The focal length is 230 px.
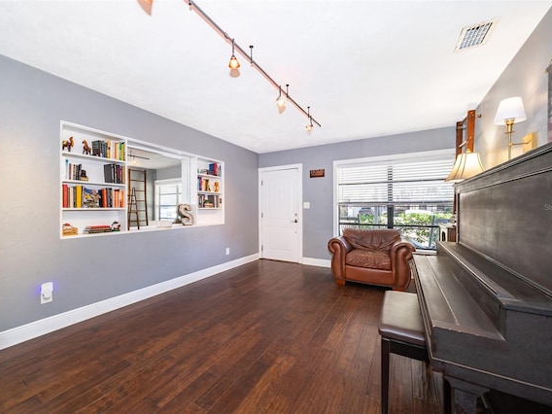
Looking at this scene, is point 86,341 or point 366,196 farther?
point 366,196

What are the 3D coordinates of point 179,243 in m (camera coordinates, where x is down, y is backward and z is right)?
(0.56, -3.57, -1.51)

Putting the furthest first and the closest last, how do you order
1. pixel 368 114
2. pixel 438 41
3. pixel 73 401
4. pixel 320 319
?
1. pixel 368 114
2. pixel 320 319
3. pixel 438 41
4. pixel 73 401

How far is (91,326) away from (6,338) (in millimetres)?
603

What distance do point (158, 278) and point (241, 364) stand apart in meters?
2.00

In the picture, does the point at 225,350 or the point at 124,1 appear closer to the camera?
the point at 124,1

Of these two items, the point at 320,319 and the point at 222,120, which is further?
the point at 222,120

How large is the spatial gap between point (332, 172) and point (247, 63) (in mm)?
3068

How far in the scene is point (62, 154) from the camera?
2370 mm

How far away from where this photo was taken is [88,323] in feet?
7.92

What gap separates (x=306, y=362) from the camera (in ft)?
6.09

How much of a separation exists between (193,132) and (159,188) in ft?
4.47

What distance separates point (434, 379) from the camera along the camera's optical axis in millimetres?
1693

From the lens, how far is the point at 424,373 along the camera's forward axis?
5.85 feet

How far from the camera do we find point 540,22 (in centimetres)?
176

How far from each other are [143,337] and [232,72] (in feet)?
8.18

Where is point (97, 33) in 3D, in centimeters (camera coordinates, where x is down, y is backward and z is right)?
(-133, -175, -137)

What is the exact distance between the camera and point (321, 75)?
2.35 metres

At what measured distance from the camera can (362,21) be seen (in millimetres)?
1695

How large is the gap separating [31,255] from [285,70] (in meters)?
2.97

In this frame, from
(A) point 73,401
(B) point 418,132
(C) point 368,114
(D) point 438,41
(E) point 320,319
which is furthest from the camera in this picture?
(B) point 418,132

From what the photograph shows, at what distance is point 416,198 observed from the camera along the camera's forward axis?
422 centimetres

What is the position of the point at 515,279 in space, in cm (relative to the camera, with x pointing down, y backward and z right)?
(29, -96, 95)
